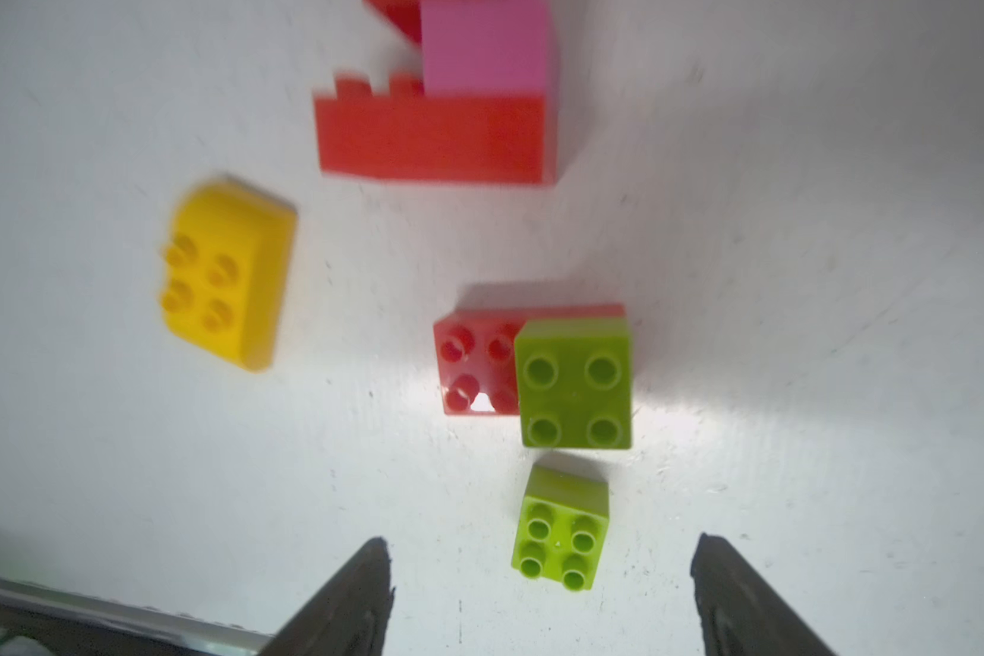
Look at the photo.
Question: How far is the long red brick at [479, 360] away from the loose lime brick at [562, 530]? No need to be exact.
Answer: 0.07 meters

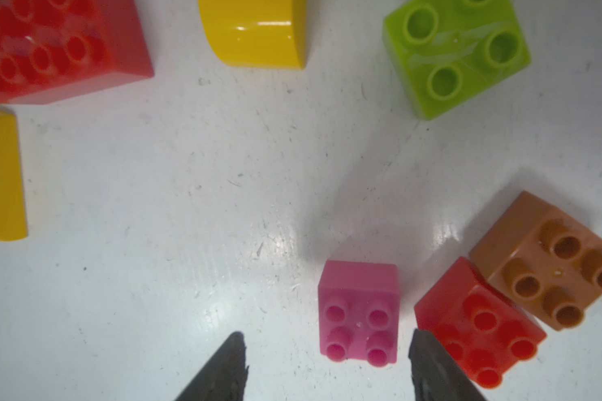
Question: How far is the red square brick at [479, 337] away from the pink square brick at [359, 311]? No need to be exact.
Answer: 0.04 meters

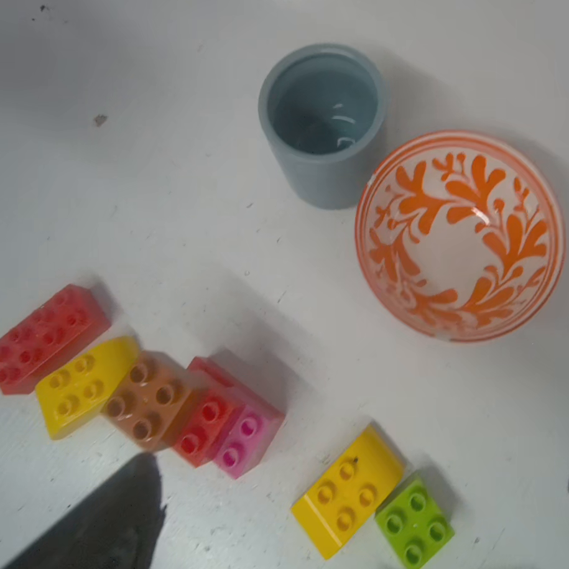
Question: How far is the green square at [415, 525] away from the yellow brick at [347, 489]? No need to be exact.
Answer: 0.04 meters

